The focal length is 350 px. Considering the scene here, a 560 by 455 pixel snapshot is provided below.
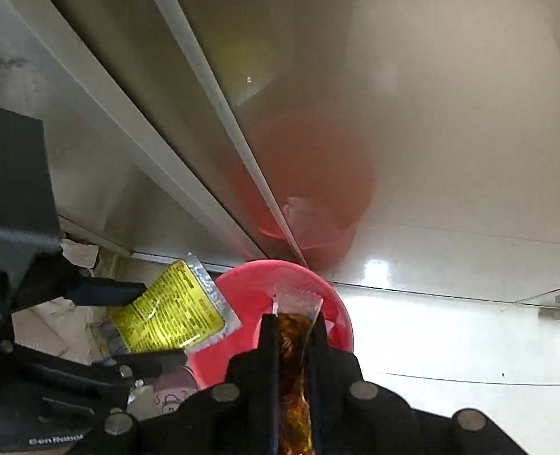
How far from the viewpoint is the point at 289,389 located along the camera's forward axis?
3.88 inches

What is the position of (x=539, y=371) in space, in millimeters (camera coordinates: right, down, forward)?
(574, 318, 573)

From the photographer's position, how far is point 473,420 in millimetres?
58

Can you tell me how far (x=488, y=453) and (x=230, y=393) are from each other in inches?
2.31

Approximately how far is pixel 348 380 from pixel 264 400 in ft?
0.072

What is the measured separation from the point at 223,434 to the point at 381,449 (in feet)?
0.109

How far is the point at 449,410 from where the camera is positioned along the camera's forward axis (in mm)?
590

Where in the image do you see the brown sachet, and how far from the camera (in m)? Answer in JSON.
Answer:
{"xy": [296, 393], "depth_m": 0.098}

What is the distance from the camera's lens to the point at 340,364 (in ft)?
0.293

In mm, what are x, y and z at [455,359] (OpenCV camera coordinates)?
(356, 268, 618)

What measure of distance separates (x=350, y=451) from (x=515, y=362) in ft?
2.505

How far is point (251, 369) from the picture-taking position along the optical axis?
0.088 metres

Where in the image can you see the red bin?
(339, 314)

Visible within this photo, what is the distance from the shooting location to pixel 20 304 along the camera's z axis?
0.368ft

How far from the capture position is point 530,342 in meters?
0.596

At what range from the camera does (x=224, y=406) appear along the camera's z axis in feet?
0.230
